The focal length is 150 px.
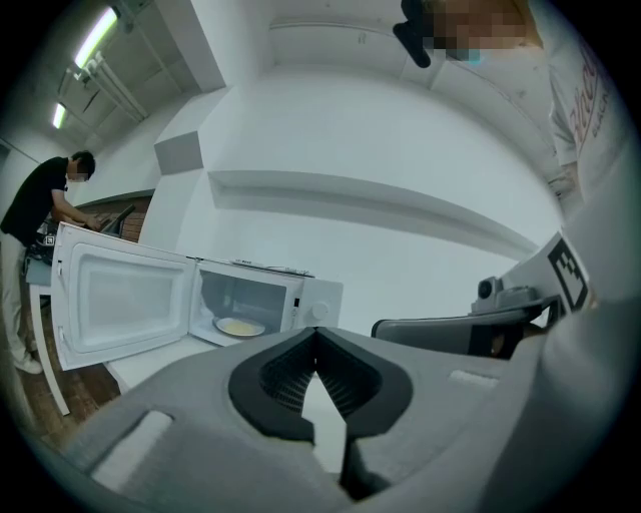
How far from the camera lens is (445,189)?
0.654m

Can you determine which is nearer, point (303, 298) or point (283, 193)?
point (303, 298)

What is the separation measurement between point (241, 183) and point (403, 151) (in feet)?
3.086

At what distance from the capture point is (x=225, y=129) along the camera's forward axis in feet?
2.248

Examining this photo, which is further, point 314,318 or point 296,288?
point 296,288

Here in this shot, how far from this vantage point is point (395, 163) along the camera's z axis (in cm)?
66.9

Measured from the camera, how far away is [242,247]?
0.754m

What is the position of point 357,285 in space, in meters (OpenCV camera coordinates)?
(0.184, 0.147, 0.727)

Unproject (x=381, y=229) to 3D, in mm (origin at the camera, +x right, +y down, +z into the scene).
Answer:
(330, -137, 776)

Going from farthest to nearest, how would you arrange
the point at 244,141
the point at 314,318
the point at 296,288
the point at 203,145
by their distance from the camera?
the point at 244,141
the point at 203,145
the point at 296,288
the point at 314,318

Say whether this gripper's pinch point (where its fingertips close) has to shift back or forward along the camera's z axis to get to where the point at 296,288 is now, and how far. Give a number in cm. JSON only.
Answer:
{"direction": "forward", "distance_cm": 27.3}

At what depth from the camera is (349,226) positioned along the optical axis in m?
0.777

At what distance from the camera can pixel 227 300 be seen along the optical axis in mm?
587

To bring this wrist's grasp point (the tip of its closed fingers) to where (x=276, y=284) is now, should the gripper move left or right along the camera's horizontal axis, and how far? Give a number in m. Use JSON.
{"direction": "left", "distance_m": 0.120}

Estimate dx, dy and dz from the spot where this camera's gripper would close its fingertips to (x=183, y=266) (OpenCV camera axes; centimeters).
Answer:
(-38.0, -2.4, 22.1)

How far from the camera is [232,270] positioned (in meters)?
0.388

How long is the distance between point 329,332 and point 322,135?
0.924m

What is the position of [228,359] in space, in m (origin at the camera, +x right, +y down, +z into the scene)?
(-0.047, 0.054, 0.062)

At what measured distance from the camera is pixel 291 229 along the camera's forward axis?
77.1 centimetres

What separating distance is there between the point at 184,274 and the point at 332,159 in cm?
75.1

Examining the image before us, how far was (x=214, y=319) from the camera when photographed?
0.445m

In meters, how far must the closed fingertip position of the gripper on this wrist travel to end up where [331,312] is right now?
0.247

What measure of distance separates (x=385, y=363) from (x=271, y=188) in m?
0.924

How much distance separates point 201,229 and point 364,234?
0.883m

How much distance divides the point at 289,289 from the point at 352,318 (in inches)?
17.77

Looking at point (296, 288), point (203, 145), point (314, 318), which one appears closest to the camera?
point (314, 318)
